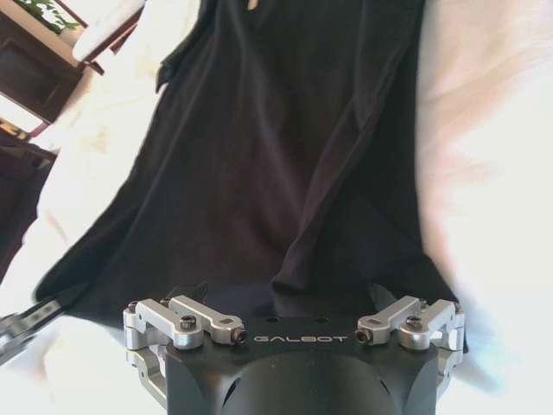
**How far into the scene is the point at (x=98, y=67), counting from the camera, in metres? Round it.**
3.52 metres

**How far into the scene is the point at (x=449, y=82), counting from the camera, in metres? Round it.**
0.23 metres

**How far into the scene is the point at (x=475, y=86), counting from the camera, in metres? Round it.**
0.22 metres

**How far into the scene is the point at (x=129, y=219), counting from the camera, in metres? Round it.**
0.39 metres

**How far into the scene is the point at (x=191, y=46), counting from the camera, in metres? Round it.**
0.51 metres

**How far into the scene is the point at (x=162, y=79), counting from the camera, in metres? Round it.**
0.52 metres

